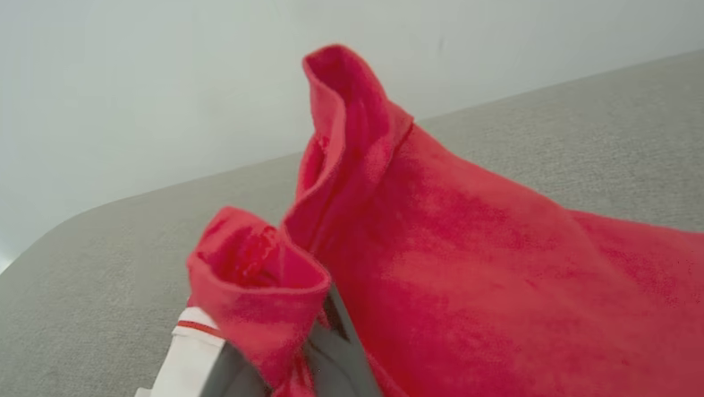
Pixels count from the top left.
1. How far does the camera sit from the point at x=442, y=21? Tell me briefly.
It's about 49.9 cm away.
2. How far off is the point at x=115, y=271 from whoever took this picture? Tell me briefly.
Maybe 37.6 cm.
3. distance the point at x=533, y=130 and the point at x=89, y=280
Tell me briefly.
It comes to 39.0 cm.
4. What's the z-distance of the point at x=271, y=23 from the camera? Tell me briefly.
Approximately 53.4 cm.
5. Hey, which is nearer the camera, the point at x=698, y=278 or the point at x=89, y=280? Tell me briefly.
Closer: the point at x=698, y=278
